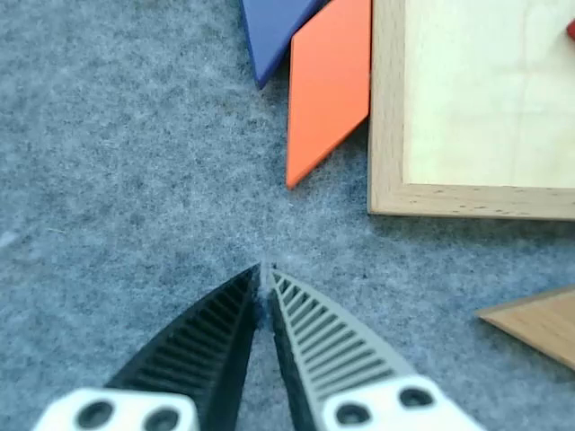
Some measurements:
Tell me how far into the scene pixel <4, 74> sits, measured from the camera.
about 13.9 cm
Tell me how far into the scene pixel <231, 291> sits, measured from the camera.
about 11.2 cm
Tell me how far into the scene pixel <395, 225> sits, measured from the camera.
about 12.9 cm
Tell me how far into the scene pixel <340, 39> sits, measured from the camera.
about 12.4 cm
